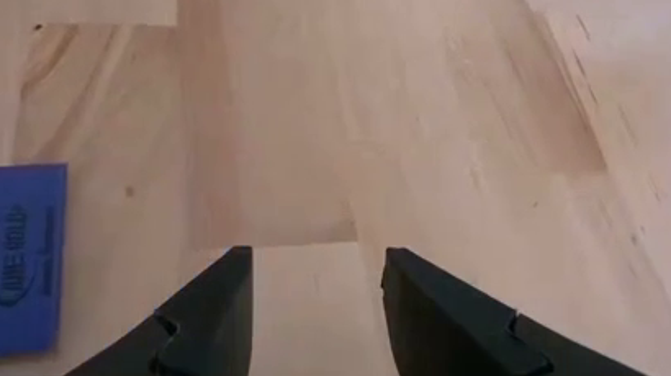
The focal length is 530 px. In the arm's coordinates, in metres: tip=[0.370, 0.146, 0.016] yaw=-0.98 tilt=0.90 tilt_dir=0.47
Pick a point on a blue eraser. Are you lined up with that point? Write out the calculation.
Blue eraser: pixel (7, 317)
Where the gripper would land if lowered vertically: (297, 311)
Error right in the image ~ -0.067 m
Error up in the image ~ -0.007 m
Image right, in the arm's axes = (cos(yaw), sin(yaw)) = (cos(-0.98), sin(-0.98)) = (0.557, -0.830)
Image up, in the arm's axes = (-sin(yaw), cos(yaw)) = (0.830, 0.557)
Move = error right * image right + error up * image up = -0.067 * (0.557, -0.830) + (-0.007) * (0.830, 0.557) = (-0.043, 0.052) m
New position = tip + move = (0.370, 0.146) + (-0.043, 0.052) = (0.327, 0.198) m
Distance to move = sqrt((-0.043)**2 + 0.052**2) = 0.067 m
Lined up (within 0.02 m)? 0.067 >= 0.02, so no
